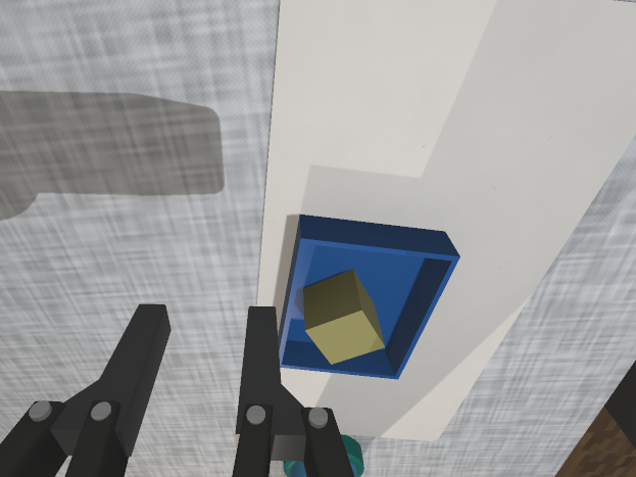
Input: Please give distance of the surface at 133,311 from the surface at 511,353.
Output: 328 mm.
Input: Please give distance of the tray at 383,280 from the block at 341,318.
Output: 54 mm.
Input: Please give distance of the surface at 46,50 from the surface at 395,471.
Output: 536 mm.
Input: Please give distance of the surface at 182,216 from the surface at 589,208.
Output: 269 mm.
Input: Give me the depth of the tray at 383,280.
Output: 286 mm.
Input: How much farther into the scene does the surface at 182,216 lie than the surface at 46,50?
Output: 64 mm.
